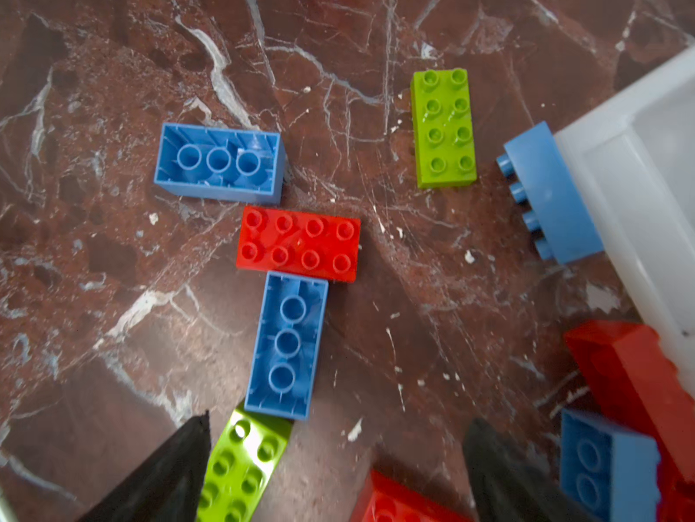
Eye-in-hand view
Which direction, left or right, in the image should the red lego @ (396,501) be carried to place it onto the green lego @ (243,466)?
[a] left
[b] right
a
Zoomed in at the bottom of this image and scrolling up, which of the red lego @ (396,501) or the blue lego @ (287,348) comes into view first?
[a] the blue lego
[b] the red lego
b
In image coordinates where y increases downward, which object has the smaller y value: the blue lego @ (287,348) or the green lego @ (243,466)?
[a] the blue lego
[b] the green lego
a
